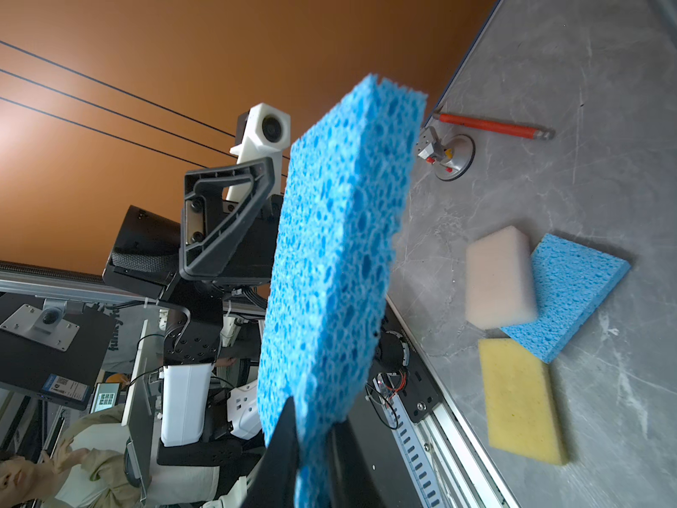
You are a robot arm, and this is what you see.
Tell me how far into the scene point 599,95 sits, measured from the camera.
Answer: 14.1 in
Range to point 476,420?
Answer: 15.9 in
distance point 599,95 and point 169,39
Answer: 22.7 in
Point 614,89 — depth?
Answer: 13.7 in
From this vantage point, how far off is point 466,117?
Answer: 19.5 in
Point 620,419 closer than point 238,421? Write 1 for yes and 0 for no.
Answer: 1
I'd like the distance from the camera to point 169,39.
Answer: 15.8 in
